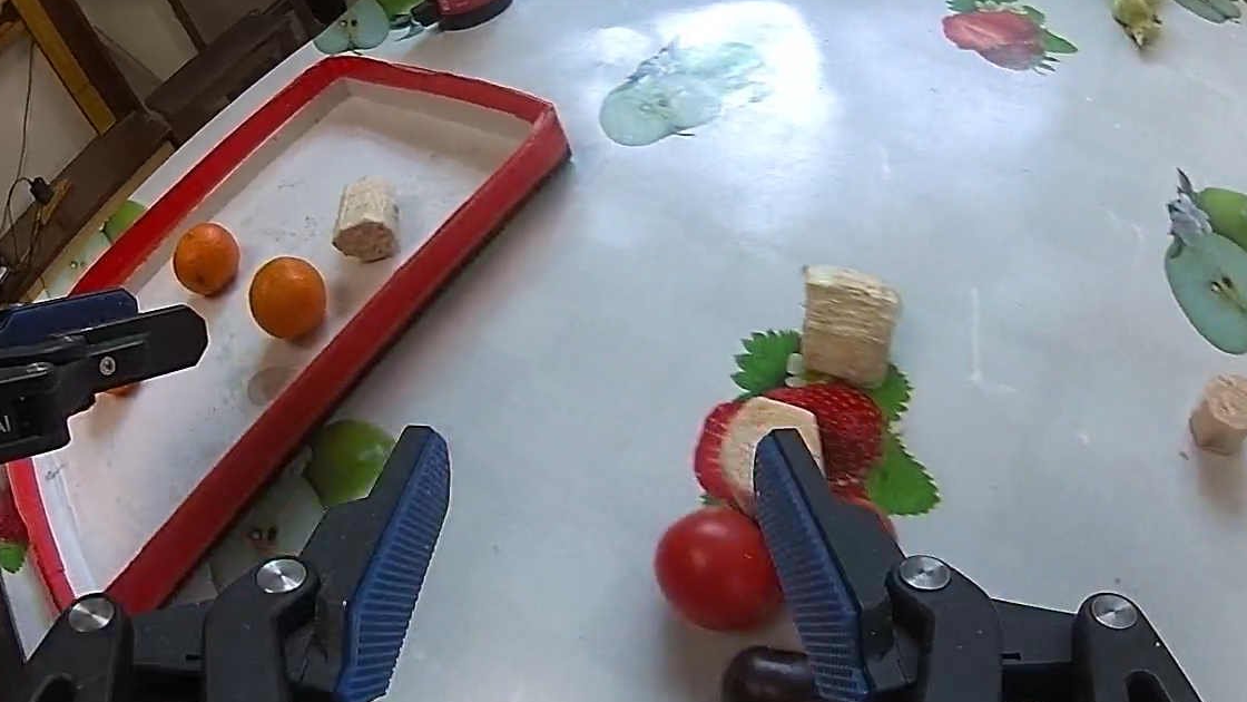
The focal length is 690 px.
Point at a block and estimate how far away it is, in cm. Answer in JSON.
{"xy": [847, 324], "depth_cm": 18.8}
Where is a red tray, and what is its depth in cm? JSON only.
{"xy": [365, 334], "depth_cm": 24.4}
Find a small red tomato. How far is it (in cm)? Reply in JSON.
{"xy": [712, 561], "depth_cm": 15.6}
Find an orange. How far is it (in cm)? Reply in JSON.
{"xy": [285, 289], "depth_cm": 26.3}
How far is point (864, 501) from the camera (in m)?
0.171
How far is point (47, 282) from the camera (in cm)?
132.3
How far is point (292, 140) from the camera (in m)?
0.399
